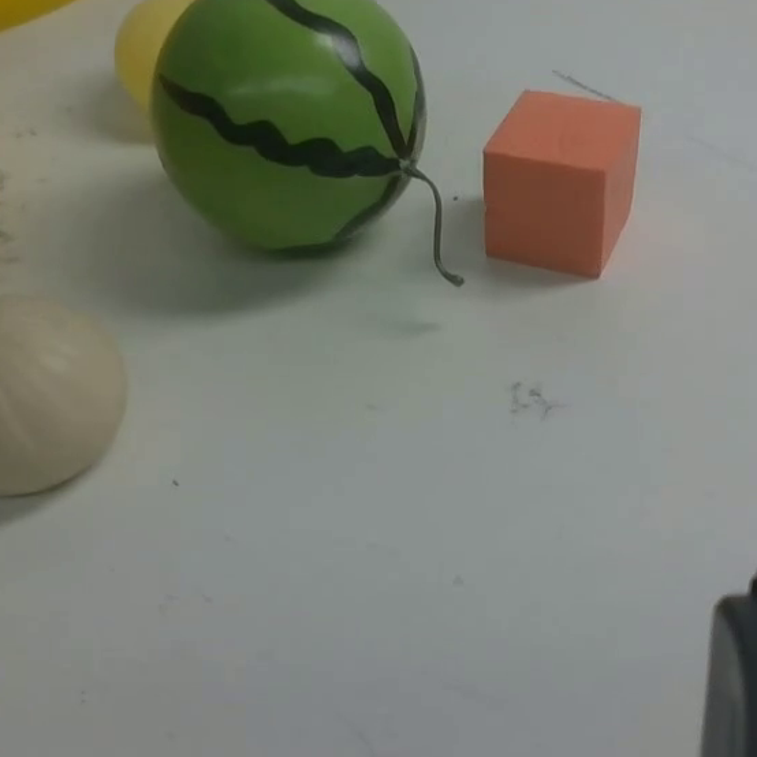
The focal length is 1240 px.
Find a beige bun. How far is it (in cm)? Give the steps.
Pixel: (12, 392)
Edge pixels: (11, 299), (11, 496)
Apparent span = 496 − 299 = 197 px
Actual span ≈ 4.6 cm
Depth = focal length × actual span / apparent span = 1240 × 4.6 / 197 = 29.0 cm
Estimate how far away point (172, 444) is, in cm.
30.7
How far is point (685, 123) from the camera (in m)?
0.387
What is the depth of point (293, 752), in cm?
25.1
